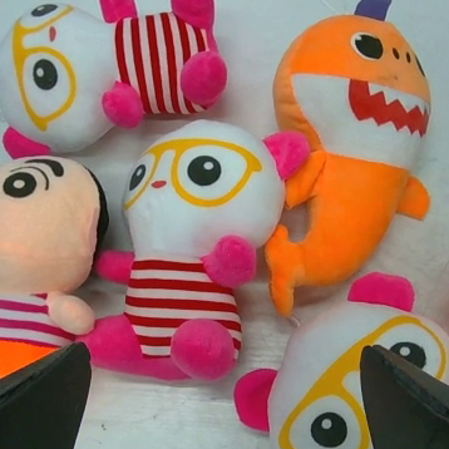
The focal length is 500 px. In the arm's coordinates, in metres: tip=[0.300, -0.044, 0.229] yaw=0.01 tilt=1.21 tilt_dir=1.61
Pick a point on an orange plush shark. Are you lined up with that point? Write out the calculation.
Orange plush shark: at (350, 84)
Where the gripper would land if lowered vertically: (254, 410)
Offset right in the image ~ 0.064 m
Offset up in the image ~ 0.204 m
Image right, in the arm's axes = (cos(yaw), sin(yaw)) = (cos(0.01), sin(0.01)) = (1.000, 0.010)
Image up, in the arm's axes = (-sin(yaw), cos(yaw)) = (-0.010, 1.000)
Move = offset right * image right + offset up * image up = 0.064 * (1.000, 0.010) + 0.204 * (-0.010, 1.000) = (0.062, 0.205) m
Target = tip + move = (0.300, -0.044) + (0.062, 0.205) = (0.362, 0.161) m
Distance to move = sqrt(0.062**2 + 0.205**2) = 0.214 m
Lined up (within 0.02 m)? 0.214 >= 0.02, so no
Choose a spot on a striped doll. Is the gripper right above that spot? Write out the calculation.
Striped doll: at (77, 75)
Where the gripper would land if lowered vertically: (254, 410)
Offset right in the image ~ -0.132 m
Offset up in the image ~ 0.237 m
Image right, in the arm's axes = (cos(yaw), sin(yaw)) = (cos(0.01), sin(0.01)) = (1.000, 0.010)
Image up, in the arm's axes = (-sin(yaw), cos(yaw)) = (-0.010, 1.000)
Move = offset right * image right + offset up * image up = -0.132 * (1.000, 0.010) + 0.237 * (-0.010, 1.000) = (-0.134, 0.236) m
Target = tip + move = (0.300, -0.044) + (-0.134, 0.236) = (0.166, 0.192) m
Distance to move = sqrt((-0.134)**2 + 0.236**2) = 0.271 m
Lined up (within 0.02 m)? 0.271 >= 0.02, so no
